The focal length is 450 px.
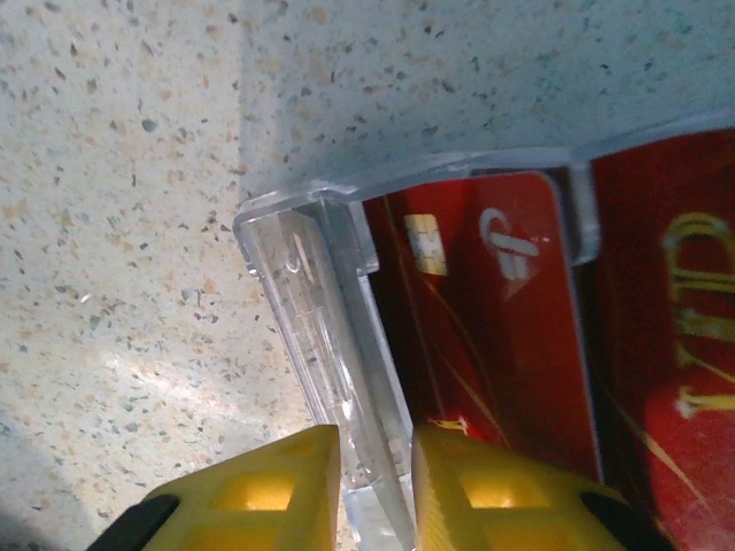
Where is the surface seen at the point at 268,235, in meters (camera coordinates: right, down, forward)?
(-0.028, -0.012, 0.123)

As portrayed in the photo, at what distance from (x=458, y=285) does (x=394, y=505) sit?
108mm

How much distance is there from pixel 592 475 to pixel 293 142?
0.098 meters

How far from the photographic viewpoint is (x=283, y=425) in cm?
14.1

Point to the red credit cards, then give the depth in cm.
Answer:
(482,333), 7.2 cm

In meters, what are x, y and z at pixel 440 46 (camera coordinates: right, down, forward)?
(0.018, -0.059, 0.112)

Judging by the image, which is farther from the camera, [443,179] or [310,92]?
[310,92]

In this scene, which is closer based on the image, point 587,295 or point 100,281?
point 587,295

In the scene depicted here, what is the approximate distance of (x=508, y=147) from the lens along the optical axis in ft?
0.398

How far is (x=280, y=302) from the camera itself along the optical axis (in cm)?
12.9

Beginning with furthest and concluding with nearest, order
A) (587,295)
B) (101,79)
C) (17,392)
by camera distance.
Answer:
(17,392)
(101,79)
(587,295)

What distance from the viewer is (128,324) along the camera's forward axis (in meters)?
0.128

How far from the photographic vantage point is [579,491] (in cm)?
6.3

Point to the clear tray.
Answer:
(310, 299)

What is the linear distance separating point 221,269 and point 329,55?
0.063 m

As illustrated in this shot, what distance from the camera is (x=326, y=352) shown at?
0.133 meters

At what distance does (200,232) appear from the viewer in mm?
122

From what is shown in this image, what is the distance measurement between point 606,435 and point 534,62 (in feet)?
0.305

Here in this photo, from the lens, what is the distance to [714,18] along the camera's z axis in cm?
11.5
